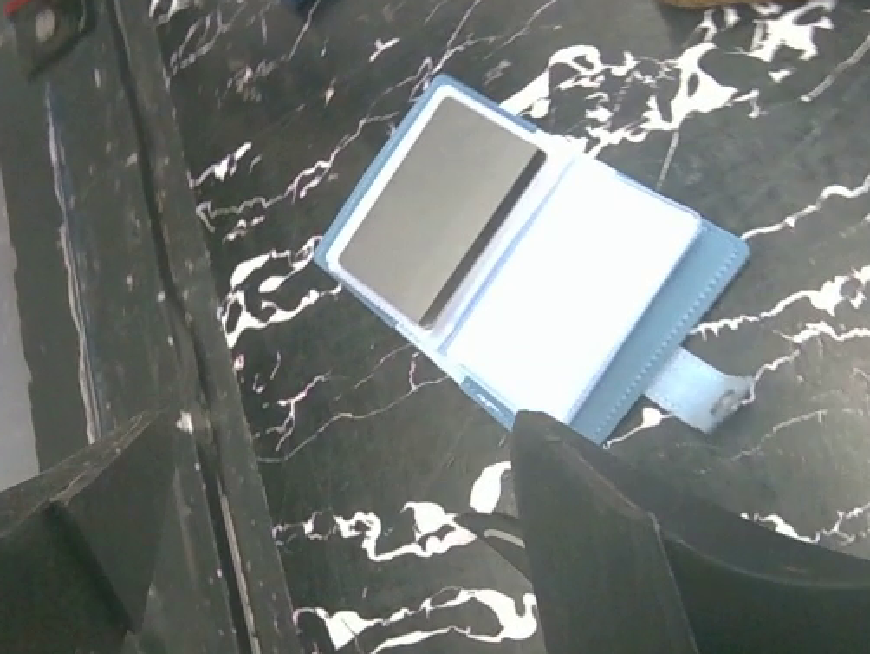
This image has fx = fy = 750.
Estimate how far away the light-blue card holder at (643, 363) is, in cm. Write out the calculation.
Physical span ≈ 10.1 cm
Edge pixels: (486, 408), (616, 173)
Apparent span = √((616 - 486)² + (408 - 173)²) = 269 px
Depth = focal length × physical span / apparent span = 750 × 10.1 / 269 = 28.2 cm
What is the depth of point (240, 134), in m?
0.406
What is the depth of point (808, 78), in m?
0.263
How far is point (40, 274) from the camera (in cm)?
47.8
